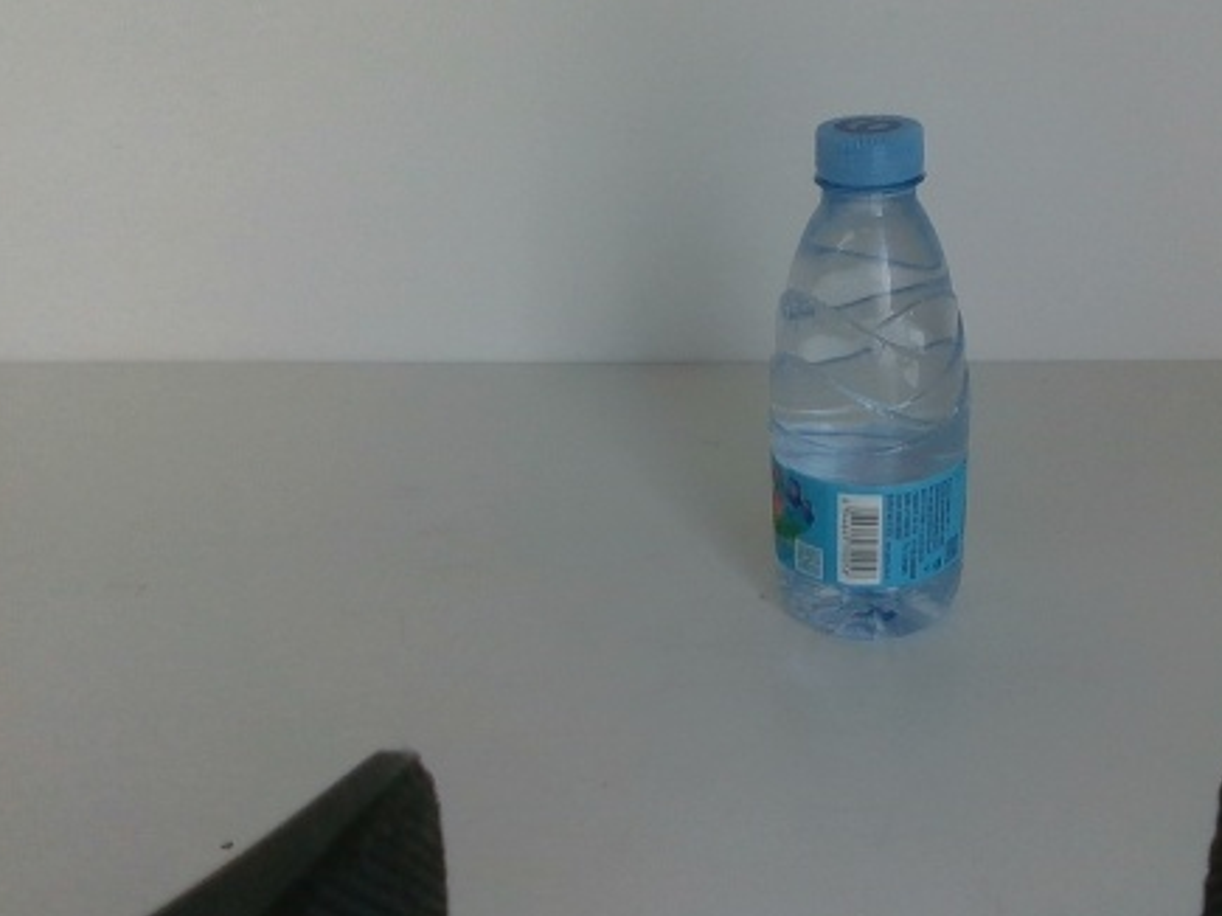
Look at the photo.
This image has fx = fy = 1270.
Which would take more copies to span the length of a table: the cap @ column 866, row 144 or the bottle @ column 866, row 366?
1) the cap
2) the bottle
1)

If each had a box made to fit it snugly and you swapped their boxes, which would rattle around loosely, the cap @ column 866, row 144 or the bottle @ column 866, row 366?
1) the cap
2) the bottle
1)

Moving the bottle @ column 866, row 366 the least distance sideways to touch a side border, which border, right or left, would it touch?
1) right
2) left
1)

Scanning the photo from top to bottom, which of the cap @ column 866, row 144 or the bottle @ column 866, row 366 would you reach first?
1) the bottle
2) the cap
2)

